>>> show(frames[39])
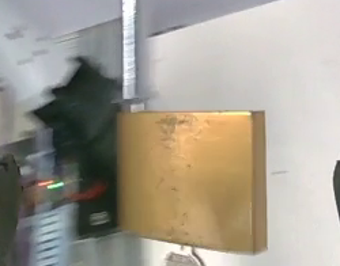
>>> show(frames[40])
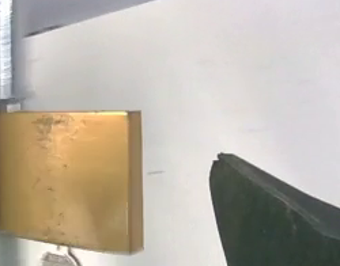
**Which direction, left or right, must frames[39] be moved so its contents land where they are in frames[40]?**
left

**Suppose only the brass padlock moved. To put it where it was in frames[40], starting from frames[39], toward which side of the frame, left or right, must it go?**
left

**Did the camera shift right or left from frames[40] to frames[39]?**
left

